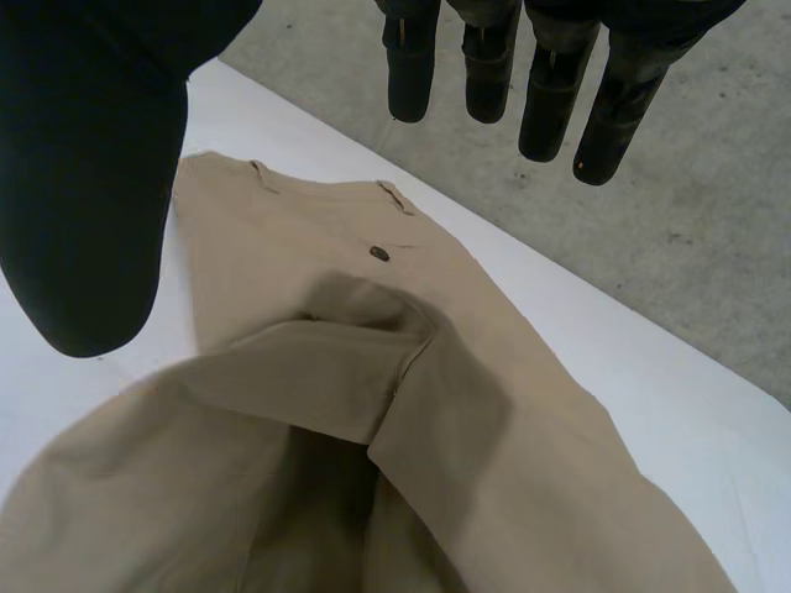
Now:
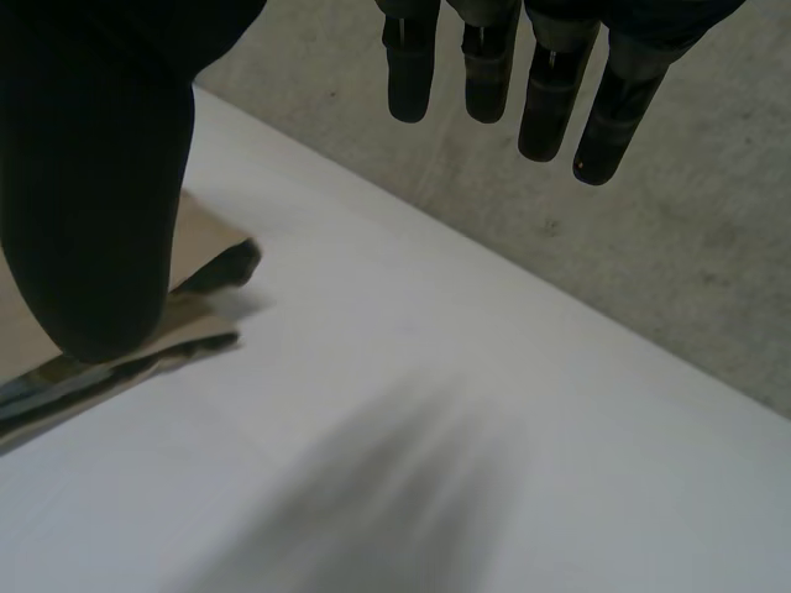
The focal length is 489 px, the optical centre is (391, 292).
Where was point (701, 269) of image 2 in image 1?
[666, 227]
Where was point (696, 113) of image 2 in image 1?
[674, 63]
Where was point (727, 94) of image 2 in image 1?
[706, 44]
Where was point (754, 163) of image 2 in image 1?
[727, 120]
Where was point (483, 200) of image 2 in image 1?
[452, 150]
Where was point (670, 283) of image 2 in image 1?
[635, 240]
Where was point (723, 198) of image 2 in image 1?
[694, 155]
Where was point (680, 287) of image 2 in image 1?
[645, 244]
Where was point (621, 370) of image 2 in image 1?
[583, 329]
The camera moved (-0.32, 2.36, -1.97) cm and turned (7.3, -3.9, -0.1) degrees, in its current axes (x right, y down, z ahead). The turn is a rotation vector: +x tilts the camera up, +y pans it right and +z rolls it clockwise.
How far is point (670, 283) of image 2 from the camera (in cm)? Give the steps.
Same point in image 1: (635, 240)
Lens distortion: small
Without the rotation = (635, 240) rotated by (-7.3, 3.9, 0.1) degrees = (677, 302)
Disparity in y = 302 - 283 = 19 px
Pixels from centre = 302 - 292 = 10 px
Depth = (focal length * move down - pixels from centre * move ahead) / disparity = (489 * 2.36 - 10 * (-1.97)) / 19 = (1154.04 - (-19.7)) / 19 = 1173.74 / 19 = 61.8 cm
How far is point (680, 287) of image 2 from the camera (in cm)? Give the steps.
Same point in image 1: (645, 244)
Lens distortion: small
Without the rotation = (645, 244) rotated by (-7.3, 3.9, 0.1) degrees = (688, 306)
Disparity in y = 306 - 287 = 19 px
Pixels from centre = 306 - 292 = 14 px
Depth = (focal length * move down - pixels from centre * move ahead) / disparity = (489 * 2.36 - 14 * (-1.97)) / 19 = (1154.04 - (-27.58)) / 19 = 1181.62 / 19 = 62.2 cm
